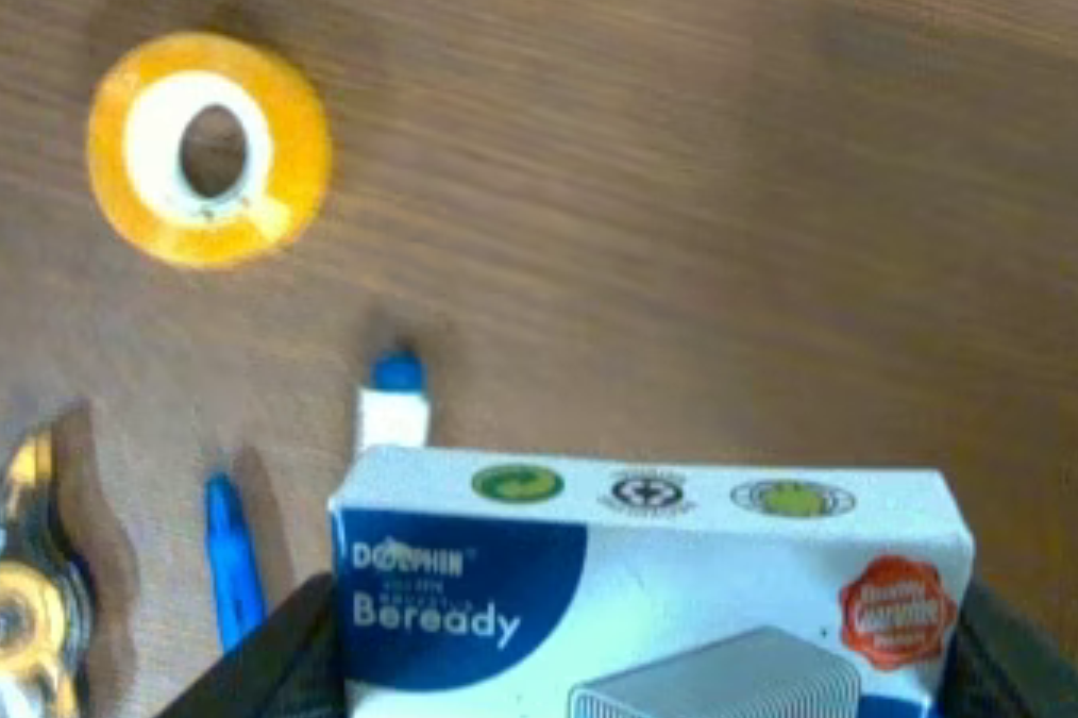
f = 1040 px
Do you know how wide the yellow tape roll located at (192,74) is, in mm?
56 mm
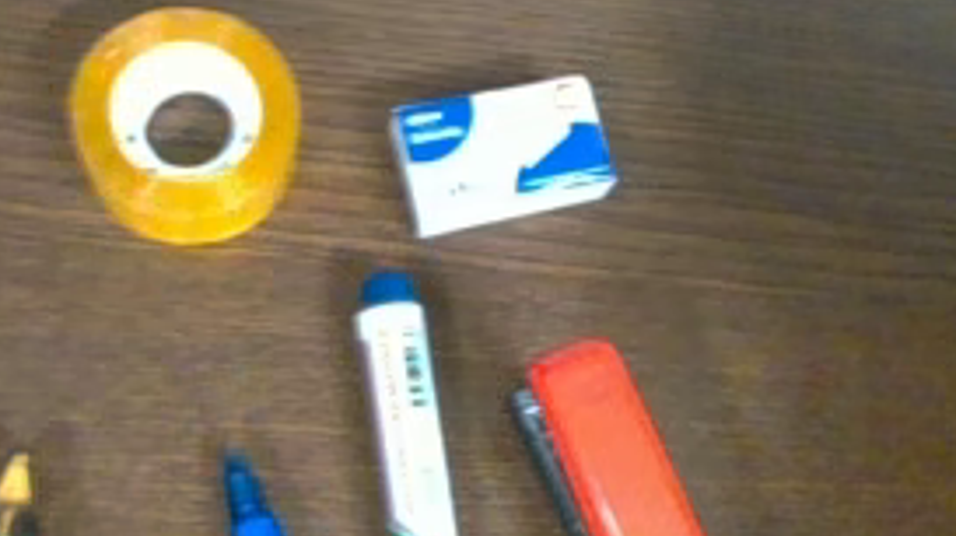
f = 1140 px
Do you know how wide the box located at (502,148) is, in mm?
32 mm
